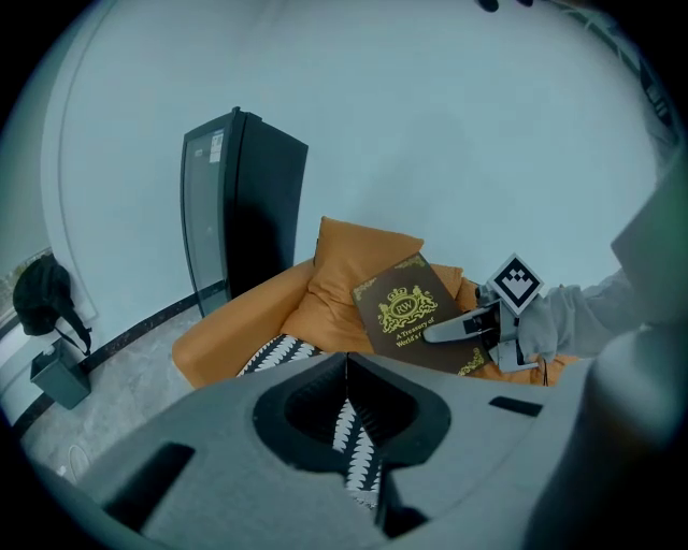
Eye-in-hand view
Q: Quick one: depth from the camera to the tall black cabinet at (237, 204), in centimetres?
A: I'd say 45.6 centimetres.
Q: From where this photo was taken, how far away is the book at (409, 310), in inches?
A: Its depth is about 10.2 inches.
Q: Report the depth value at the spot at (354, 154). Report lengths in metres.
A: Its depth is about 0.571 metres.
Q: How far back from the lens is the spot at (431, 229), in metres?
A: Close to 0.574 metres.
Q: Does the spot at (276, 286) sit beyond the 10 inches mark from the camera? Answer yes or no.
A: Yes.
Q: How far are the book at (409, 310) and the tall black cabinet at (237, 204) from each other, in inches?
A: 22.9 inches
